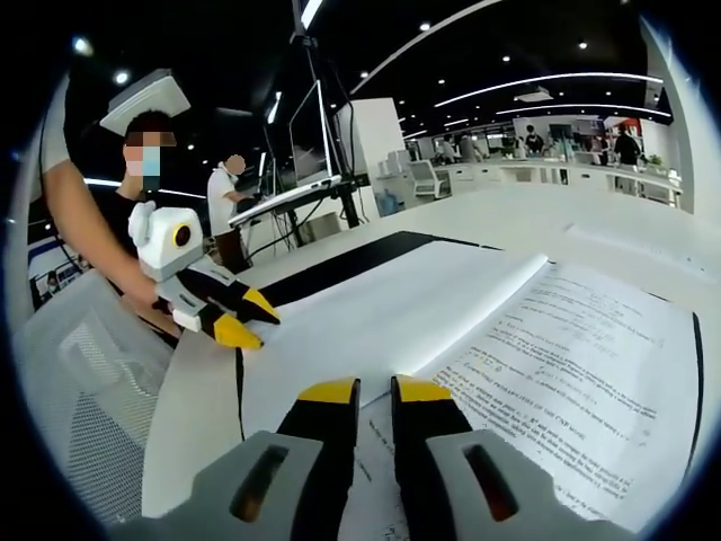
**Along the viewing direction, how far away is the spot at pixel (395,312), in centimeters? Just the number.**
19.4

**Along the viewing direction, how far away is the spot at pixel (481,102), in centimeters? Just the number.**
422.8

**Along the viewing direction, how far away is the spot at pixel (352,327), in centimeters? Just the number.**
19.2

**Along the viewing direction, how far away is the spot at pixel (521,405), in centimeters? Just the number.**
8.1

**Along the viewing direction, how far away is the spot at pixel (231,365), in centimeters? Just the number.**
18.4

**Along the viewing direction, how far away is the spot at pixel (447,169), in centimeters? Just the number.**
276.0

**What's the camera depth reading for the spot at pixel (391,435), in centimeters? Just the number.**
9.1

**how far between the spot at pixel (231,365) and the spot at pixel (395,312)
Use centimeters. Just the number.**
16.1

